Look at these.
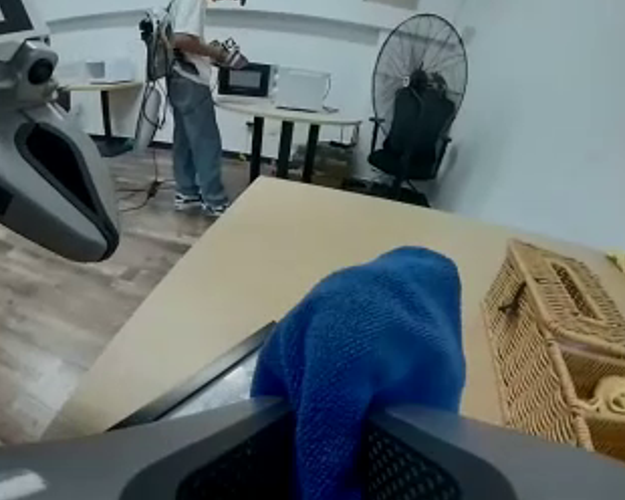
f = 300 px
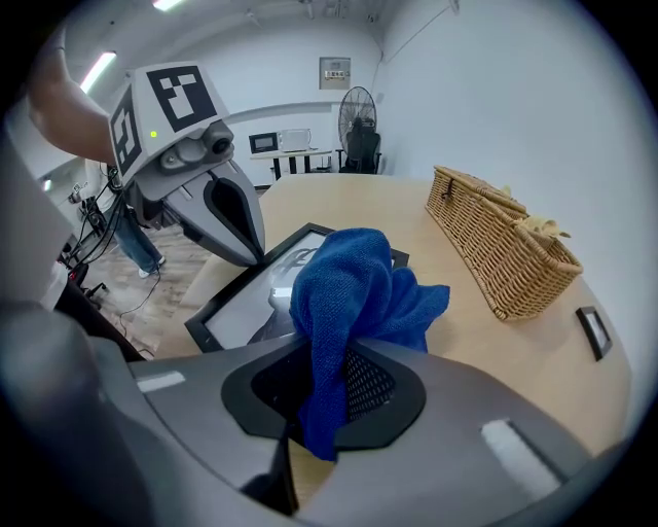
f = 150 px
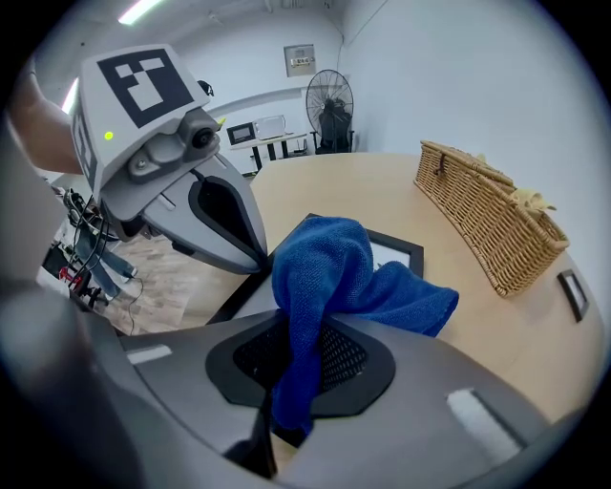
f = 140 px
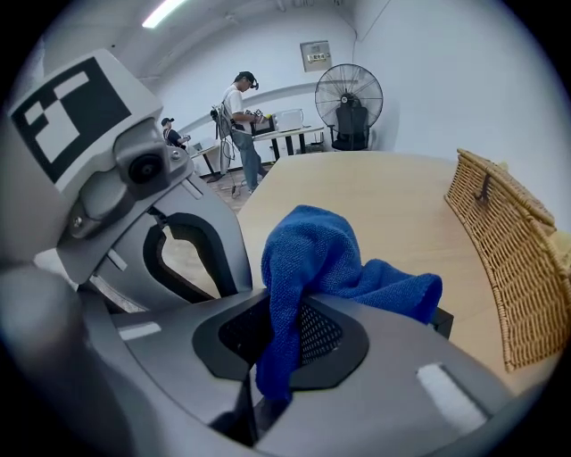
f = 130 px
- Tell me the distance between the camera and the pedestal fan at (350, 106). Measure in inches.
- Roughly 48.5in
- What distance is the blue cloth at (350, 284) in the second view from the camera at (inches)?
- Roughly 3.8in
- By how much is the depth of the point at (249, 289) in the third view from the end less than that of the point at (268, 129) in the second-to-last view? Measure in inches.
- 46.6in
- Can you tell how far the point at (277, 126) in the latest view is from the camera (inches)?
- Roughly 53.9in
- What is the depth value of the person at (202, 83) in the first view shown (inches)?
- Roughly 61.1in
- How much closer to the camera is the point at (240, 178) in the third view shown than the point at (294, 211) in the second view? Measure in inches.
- 6.4in
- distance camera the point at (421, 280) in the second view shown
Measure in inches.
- Roughly 6.4in
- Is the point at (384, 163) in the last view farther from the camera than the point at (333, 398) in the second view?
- Yes
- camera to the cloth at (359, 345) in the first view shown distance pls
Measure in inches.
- Roughly 3.4in
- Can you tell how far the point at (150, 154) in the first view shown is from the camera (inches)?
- Roughly 114.4in
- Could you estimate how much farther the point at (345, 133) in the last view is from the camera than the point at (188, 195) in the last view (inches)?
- Roughly 59.3in
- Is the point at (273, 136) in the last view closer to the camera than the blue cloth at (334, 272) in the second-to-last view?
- No
